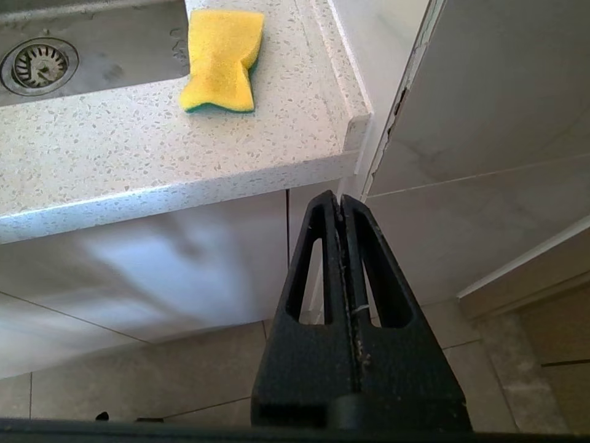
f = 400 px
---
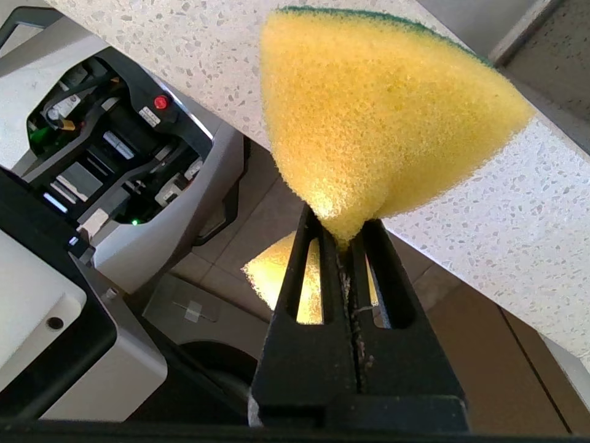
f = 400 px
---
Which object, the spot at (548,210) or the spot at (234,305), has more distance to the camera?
The farther one is the spot at (234,305).
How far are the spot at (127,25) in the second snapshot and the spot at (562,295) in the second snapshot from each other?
313 millimetres or so.
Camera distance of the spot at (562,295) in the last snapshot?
Looks like 266 millimetres.
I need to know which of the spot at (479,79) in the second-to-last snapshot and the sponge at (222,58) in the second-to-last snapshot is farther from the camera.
The sponge at (222,58) in the second-to-last snapshot is the farther one.
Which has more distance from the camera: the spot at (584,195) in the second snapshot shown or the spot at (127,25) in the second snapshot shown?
The spot at (584,195) in the second snapshot shown sits farther back.
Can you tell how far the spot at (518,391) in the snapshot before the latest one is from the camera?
The spot at (518,391) in the snapshot before the latest one sits about 1074 millimetres away.
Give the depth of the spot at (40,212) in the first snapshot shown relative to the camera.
Close to 298 millimetres.
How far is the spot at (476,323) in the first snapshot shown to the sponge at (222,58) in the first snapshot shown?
Roughly 1107 millimetres.
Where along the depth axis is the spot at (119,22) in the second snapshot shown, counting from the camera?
Maybe 197 millimetres.
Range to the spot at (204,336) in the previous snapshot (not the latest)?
Around 1130 millimetres.
